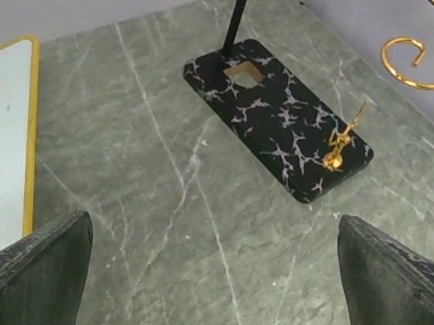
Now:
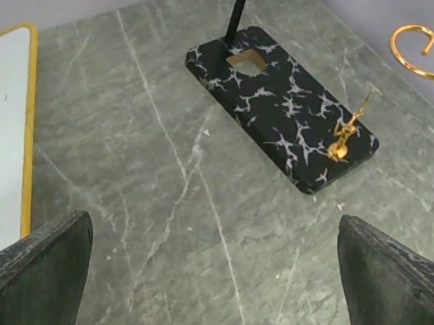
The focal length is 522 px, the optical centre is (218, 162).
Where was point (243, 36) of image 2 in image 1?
[240, 48]
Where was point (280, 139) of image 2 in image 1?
[276, 149]
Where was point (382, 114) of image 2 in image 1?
[377, 125]
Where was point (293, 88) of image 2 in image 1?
[289, 99]
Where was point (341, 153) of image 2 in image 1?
[336, 162]
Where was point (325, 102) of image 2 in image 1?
[321, 113]
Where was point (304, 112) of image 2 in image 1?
[300, 122]
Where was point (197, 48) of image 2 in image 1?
[194, 60]
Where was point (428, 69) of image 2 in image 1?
[418, 80]
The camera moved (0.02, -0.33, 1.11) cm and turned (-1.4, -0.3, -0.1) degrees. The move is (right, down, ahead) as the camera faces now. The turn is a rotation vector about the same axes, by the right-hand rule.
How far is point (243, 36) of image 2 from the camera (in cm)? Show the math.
Same point in image 1: (240, 48)
Lens distortion: small
With the camera's turn undone = (240, 48) rotated by (1.4, 0.3, 0.1) degrees = (243, 35)
Disparity in y = 35 - 36 = -1 px, too small to triangulate
Depth: about 75.4 cm
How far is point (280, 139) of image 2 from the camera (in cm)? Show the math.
Same point in image 1: (276, 149)
Lens distortion: small
With the camera's turn undone = (276, 149) rotated by (1.4, 0.3, 0.1) degrees = (279, 136)
Disparity in y = 136 - 139 = -3 px, too small to triangulate
Depth: about 65.0 cm
